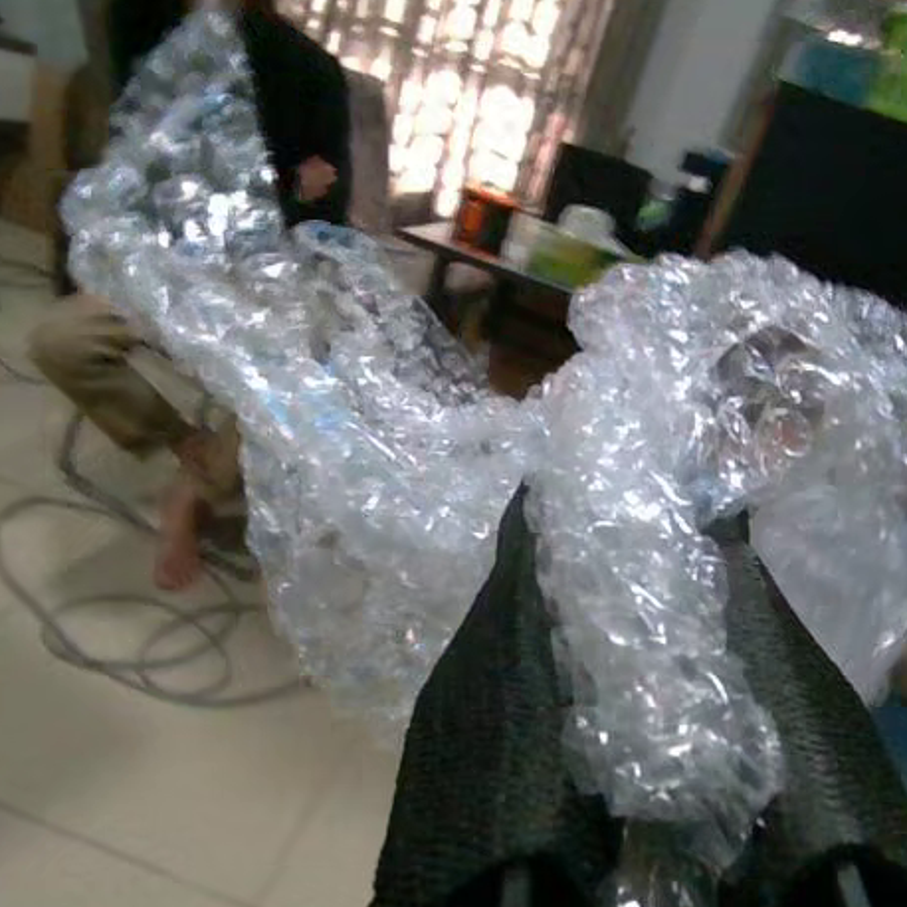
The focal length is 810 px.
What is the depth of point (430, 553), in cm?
11.1
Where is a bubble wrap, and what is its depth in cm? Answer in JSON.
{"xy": [735, 383], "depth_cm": 9.8}
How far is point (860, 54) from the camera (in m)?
1.058
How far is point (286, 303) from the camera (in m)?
0.129
